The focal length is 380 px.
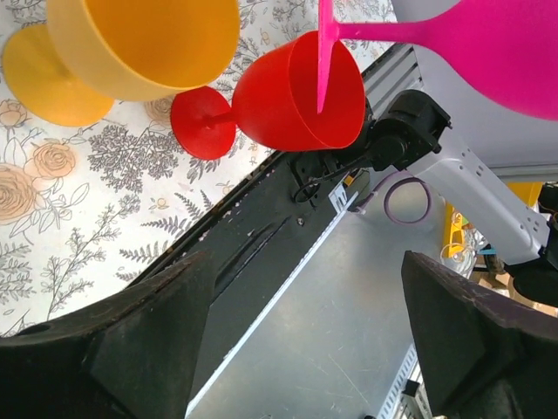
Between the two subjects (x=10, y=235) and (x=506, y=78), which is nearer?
(x=506, y=78)

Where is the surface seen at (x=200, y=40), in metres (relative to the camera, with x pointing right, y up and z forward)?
(-0.046, 0.101, 0.229)

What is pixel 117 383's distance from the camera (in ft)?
0.26

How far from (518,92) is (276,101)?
0.14 meters

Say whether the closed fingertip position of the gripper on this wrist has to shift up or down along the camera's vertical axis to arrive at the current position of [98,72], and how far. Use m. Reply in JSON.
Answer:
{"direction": "up", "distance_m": 0.086}

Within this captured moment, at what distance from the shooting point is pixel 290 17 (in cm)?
47.2

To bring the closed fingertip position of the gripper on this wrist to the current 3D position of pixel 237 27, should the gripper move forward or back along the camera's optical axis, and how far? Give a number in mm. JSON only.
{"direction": "forward", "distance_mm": 63}

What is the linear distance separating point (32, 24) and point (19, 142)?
0.286ft

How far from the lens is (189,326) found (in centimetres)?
12.1

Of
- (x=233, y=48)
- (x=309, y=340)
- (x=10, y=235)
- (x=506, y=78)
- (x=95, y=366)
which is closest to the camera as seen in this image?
(x=95, y=366)

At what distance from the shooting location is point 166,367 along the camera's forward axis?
102 millimetres

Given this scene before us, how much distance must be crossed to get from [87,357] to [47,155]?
0.28m

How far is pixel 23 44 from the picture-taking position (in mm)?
286

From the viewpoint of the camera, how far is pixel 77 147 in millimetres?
311

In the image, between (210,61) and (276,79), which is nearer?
(210,61)

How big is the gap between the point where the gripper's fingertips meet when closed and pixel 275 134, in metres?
0.15

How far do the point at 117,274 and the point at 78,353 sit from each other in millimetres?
287

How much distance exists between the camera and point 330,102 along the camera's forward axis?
0.30m

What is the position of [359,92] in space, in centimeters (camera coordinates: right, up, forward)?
(6.5, 9.3, 29.4)

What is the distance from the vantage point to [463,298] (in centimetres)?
8.9

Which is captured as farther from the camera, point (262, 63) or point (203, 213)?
point (203, 213)

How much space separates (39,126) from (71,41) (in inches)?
5.39

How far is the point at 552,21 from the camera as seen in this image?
14.2 cm

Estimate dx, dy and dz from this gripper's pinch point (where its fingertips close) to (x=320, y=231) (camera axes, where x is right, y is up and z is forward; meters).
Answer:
(0.045, -0.010, 0.360)

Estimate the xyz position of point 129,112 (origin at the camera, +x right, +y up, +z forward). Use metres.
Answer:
(-0.128, 0.084, 0.339)

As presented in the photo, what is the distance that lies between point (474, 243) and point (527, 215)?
0.46 m

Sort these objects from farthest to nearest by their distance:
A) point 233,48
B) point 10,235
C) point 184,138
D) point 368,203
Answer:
1. point 368,203
2. point 184,138
3. point 10,235
4. point 233,48
